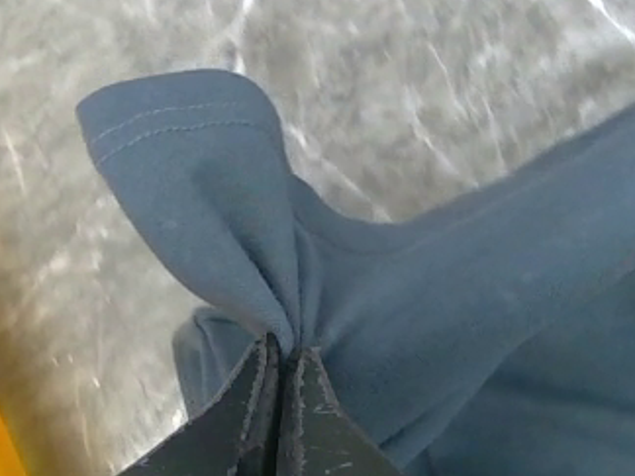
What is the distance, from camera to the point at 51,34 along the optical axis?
319 mm

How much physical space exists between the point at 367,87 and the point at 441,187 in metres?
0.050

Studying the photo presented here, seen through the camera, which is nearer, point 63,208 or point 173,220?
point 173,220

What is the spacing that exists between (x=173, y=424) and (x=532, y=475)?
0.132m

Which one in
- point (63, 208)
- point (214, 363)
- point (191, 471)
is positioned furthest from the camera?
point (63, 208)

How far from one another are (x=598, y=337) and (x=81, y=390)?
0.192 metres

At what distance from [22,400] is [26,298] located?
0.039 meters

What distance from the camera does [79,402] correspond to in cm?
28.7

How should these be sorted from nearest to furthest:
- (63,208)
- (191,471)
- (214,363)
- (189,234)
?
(191,471), (189,234), (214,363), (63,208)

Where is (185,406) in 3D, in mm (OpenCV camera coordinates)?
(-49, 63, 284)

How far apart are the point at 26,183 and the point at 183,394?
10.6 centimetres

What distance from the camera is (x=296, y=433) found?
0.098 meters

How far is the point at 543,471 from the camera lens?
0.267m

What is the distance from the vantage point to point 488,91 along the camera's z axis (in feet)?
1.004

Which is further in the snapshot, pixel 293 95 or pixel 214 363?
pixel 293 95

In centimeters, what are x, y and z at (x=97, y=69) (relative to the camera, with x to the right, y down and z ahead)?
(-9.0, -6.8, 31.5)

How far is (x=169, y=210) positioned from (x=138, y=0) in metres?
0.190

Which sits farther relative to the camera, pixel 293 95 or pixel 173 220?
pixel 293 95

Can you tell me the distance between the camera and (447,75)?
0.308 m

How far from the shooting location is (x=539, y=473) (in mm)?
267

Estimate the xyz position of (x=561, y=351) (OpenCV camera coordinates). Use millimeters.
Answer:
(88, 41, 274)

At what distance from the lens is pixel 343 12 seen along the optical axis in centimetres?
31.6

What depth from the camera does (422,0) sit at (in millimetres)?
315
